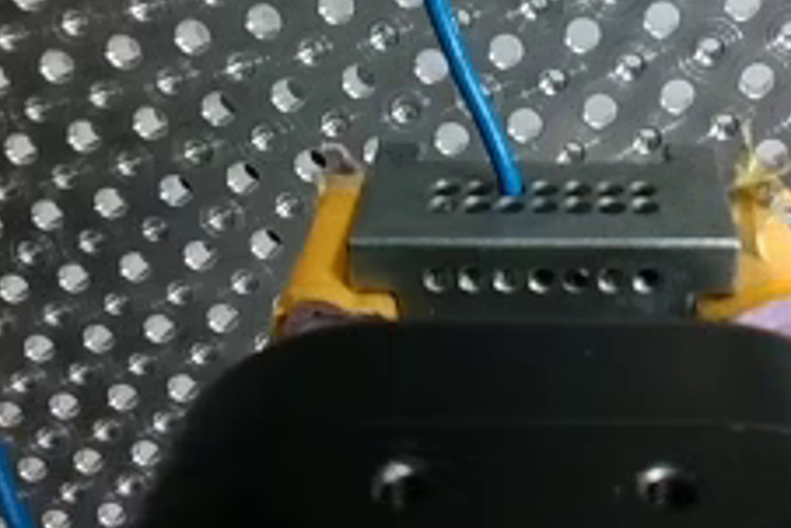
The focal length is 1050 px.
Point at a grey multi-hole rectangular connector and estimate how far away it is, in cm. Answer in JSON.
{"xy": [610, 243], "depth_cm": 11.7}
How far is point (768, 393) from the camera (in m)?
0.081
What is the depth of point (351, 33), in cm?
26.9
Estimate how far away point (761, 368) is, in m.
0.083
